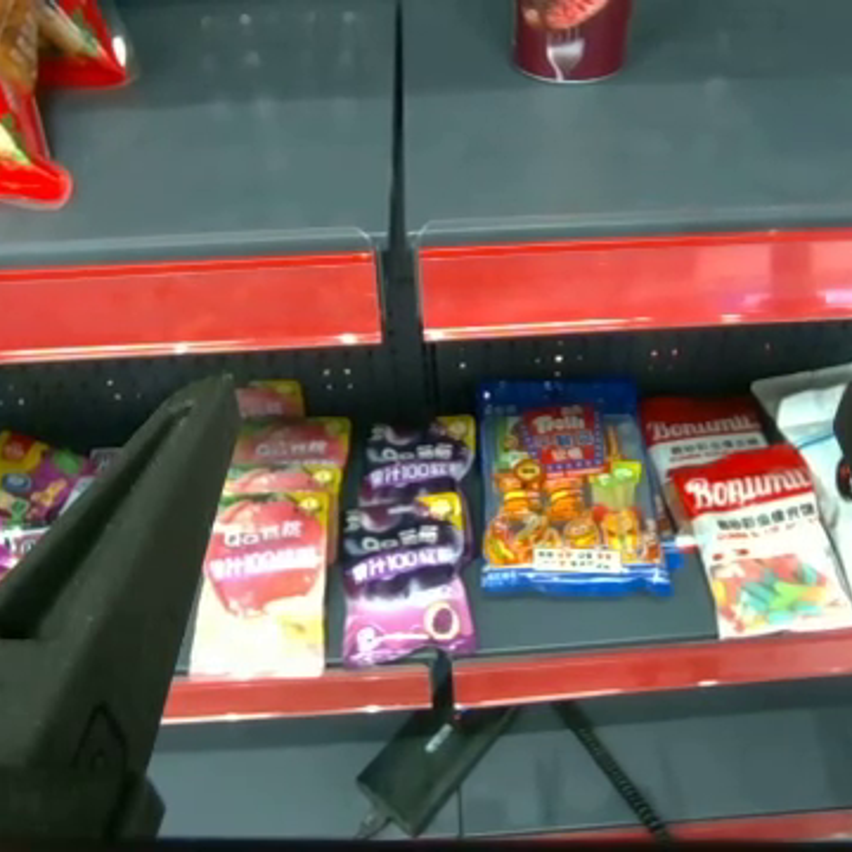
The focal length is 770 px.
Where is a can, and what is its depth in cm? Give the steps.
Pixel: (571, 60)
Opposite edges: (514, 41), (625, 41)
Size in pixels = 625 - 514 = 111 px
Actual size ≈ 5.9 cm
Depth = focal length × actual size / size in pixels = 770 × 5.9 / 111 = 40.9 cm
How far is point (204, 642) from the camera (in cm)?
60.8
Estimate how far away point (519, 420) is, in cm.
71.4
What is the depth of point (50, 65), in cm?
41.4
